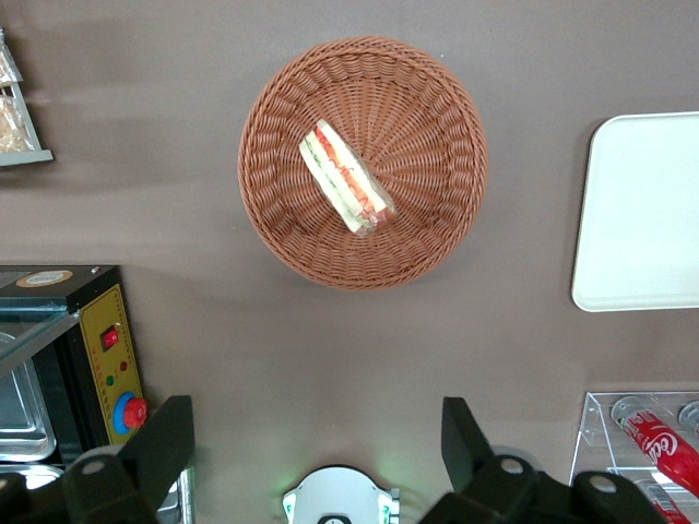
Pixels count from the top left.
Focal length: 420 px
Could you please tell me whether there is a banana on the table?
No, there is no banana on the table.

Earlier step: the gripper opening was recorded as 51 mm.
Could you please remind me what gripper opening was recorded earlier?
It was 51 mm.

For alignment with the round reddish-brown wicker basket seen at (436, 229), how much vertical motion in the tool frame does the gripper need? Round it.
4 centimeters up

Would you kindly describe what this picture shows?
A grey surface seen from above holds a round wicker basket with a wrapped sandwich in it, a white tray, red bottles in a clear holder, and a black and yellow oven-like appliance, with dark gripper parts at the bottom edge.

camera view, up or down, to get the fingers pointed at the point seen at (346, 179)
Up

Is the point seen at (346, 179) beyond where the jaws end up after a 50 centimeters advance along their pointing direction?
Nope

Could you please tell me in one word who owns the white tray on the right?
Unknown.

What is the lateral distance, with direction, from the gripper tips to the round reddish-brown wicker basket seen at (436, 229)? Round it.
12 centimeters right

